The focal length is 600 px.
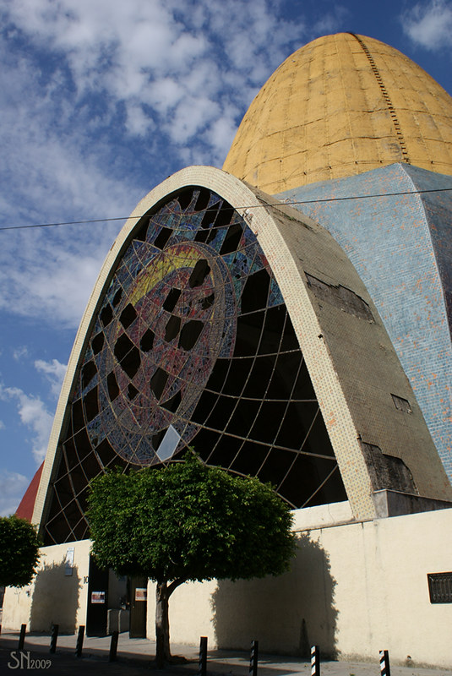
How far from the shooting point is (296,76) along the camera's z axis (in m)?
25.8

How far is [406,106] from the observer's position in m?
22.3

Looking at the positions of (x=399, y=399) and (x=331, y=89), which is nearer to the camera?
(x=399, y=399)

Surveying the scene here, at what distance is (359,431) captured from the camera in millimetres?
12195

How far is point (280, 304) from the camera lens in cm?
1536

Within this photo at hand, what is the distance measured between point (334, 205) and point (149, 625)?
13443 mm

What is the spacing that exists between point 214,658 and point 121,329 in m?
12.0

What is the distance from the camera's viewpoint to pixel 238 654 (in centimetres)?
1259

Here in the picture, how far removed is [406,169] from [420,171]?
0.64 m

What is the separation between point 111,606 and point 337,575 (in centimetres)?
958

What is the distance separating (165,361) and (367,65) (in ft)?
50.2

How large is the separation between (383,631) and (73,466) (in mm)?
13322

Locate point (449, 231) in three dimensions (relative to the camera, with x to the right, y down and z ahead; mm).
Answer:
(6127, -2936, 16531)

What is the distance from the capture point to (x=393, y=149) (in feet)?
68.0

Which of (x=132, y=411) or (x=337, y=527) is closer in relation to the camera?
(x=337, y=527)

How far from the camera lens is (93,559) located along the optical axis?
57.4 feet

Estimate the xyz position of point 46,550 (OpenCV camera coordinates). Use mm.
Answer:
(-6088, 7188, 20359)

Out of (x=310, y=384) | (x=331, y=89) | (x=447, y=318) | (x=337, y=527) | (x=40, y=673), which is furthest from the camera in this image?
(x=331, y=89)

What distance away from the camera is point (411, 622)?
10180mm

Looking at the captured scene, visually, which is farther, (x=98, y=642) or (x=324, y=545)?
(x=98, y=642)

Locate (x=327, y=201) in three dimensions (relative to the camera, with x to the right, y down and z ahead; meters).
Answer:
(3.28, -4.42, 19.48)

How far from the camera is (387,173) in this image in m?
18.6

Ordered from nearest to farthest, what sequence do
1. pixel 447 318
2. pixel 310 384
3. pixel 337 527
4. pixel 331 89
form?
pixel 337 527
pixel 447 318
pixel 310 384
pixel 331 89
